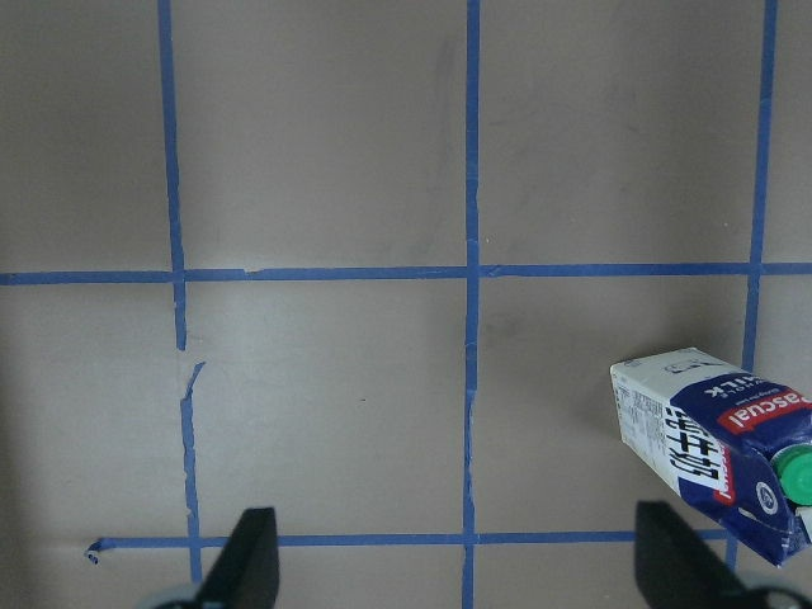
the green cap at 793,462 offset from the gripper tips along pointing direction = 6 inches
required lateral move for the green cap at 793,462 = Right
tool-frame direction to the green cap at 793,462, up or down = Down
